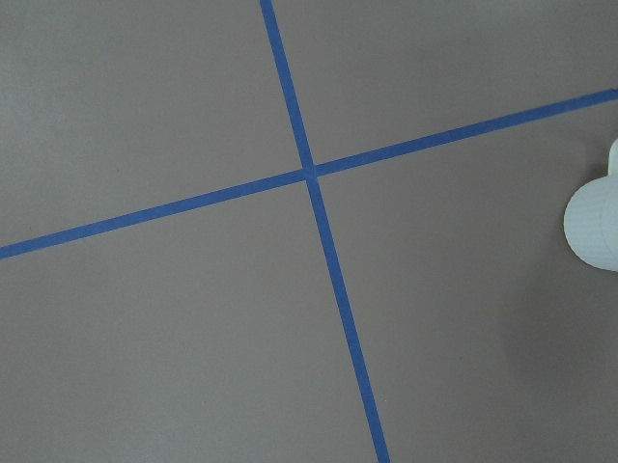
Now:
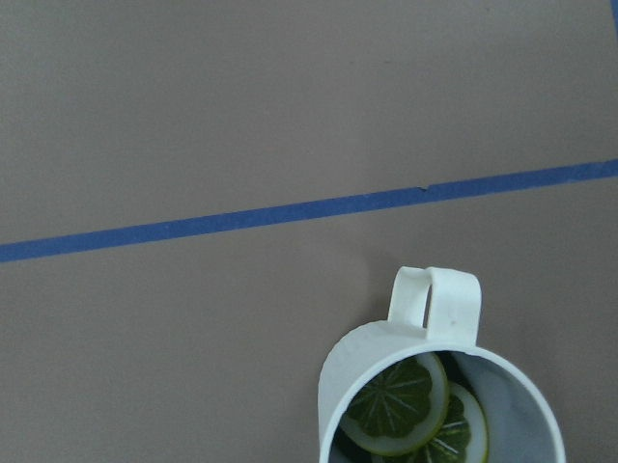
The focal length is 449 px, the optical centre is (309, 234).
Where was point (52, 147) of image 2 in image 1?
[374, 101]
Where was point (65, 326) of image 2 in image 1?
[397, 212]
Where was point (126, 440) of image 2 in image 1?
[443, 277]
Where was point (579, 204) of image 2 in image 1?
out of view
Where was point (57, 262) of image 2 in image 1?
[387, 174]
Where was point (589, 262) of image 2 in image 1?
out of view
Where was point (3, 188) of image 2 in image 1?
[347, 131]
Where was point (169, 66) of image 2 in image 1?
[441, 41]
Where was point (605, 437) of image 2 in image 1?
out of view
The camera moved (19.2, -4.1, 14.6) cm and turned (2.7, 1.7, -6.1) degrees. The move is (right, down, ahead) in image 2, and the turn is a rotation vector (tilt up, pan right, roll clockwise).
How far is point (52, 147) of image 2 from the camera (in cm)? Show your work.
Match in image 1: (374, 101)
Lens distortion: small
With the camera's turn undone = (374, 101) rotated by (-2.7, -1.7, 6.1) degrees = (372, 131)
Shift in x = 372 - 52 = 320 px
Pixels from centre = 372 - 309 = 63 px
Depth = (focal length * move right - pixels from centre * move ahead) / shift = (449 * 19.2 - 63 * 14.6) / 320 = (8620.8 - 919.8) / 320 = 7701 / 320 = 24.1 cm
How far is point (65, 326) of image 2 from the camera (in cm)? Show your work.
Match in image 1: (397, 212)
Lens distortion: small
With the camera's turn undone = (397, 212) rotated by (-2.7, -1.7, 6.1) degrees = (384, 242)
Shift in x = 384 - 65 = 319 px
Pixels from centre = 384 - 309 = 75 px
Depth = (focal length * move right - pixels from centre * move ahead) / shift = (449 * 19.2 - 75 * 14.6) / 319 = (8620.8 - 1095) / 319 = 7525.8 / 319 = 23.6 cm
